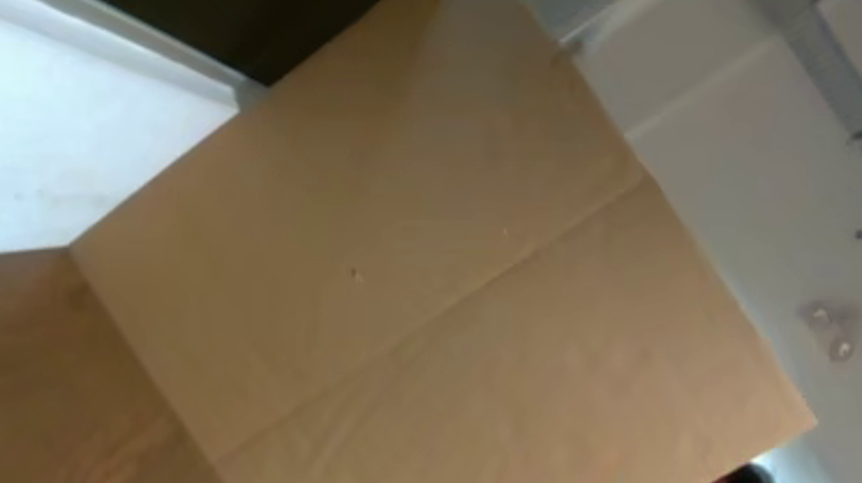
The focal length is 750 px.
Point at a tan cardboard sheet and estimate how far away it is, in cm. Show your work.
Location: (437, 331)
Edge pixels: (220, 469), (646, 179)
Apparent size = sqrt((646 - 220)**2 + (469 - 179)**2) = 515 px
Real size ~ 76.2 cm
Depth = focal length * real size / apparent size = 750 * 76.2 / 515 = 111.0 cm
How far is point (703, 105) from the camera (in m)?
3.264
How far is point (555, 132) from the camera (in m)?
1.023
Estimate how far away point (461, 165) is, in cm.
105.5
